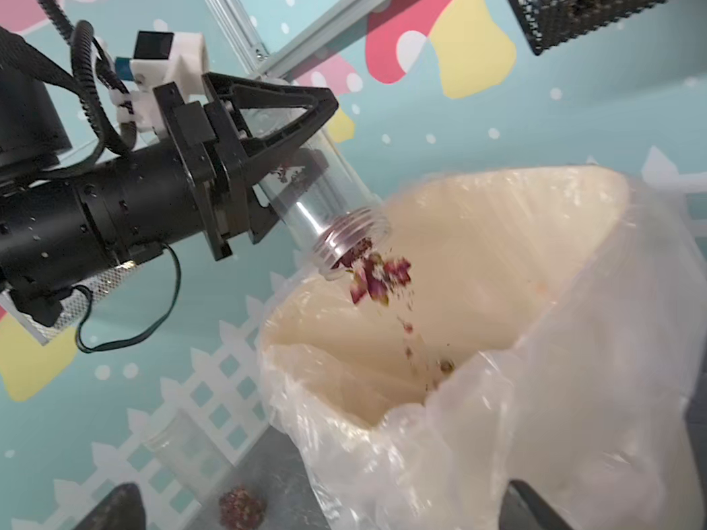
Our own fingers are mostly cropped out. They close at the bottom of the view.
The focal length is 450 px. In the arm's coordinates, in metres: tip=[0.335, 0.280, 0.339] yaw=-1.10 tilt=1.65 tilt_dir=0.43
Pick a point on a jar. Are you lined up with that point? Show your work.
Jar: pixel (318, 198)
Where the gripper would land, going straight down: below the picture
Error right in the picture: about -0.001 m
Error up in the picture: about 0.215 m
Picture right, in the arm's axes = (cos(yaw), sin(yaw)) = (cos(-1.10), sin(-1.10)) = (0.454, -0.891)
Picture up, in the arm's axes = (-sin(yaw), cos(yaw)) = (0.891, 0.454)
Move = error right * picture right + error up * picture up = -0.001 * (0.454, -0.891) + 0.215 * (0.891, 0.454) = (0.191, 0.099) m
New position = tip + move = (0.335, 0.280) + (0.191, 0.099) = (0.526, 0.379) m
Distance to move = sqrt(0.191^2 + 0.099^2) = 0.215 m
Lined up (within 0.02 m)? 0.215 >= 0.02, so no
